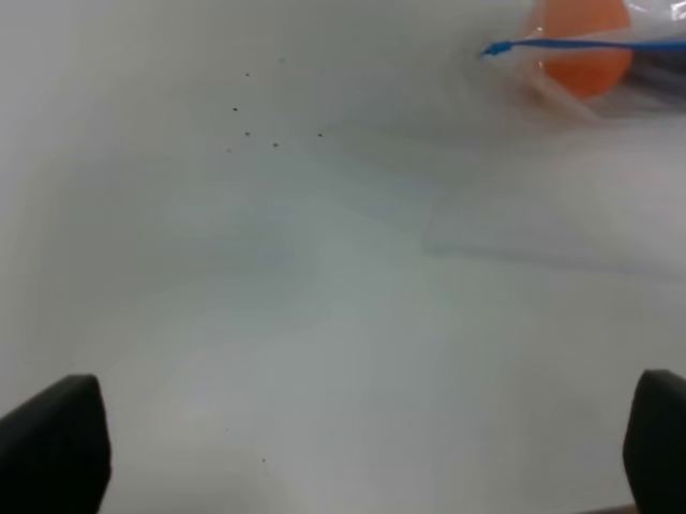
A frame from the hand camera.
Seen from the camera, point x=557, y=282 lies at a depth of 42.6 cm.
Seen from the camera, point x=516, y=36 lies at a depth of 49.0 cm.
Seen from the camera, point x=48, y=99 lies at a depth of 46.2 cm.
